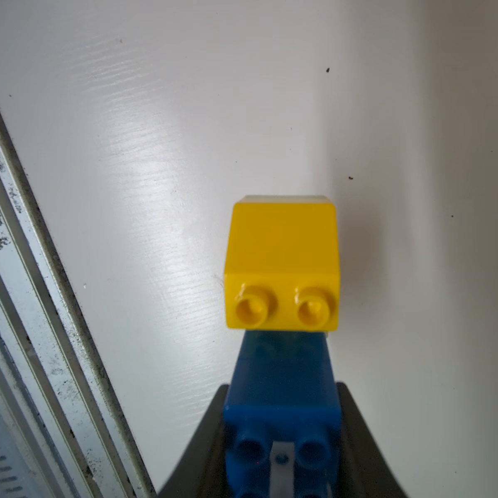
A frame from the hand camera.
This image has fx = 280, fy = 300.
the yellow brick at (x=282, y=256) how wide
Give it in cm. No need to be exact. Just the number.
3

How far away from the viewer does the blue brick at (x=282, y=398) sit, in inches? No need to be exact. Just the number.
3

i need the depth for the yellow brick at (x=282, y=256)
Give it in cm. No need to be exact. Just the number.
8

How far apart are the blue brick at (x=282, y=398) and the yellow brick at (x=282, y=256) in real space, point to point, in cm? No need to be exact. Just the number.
4

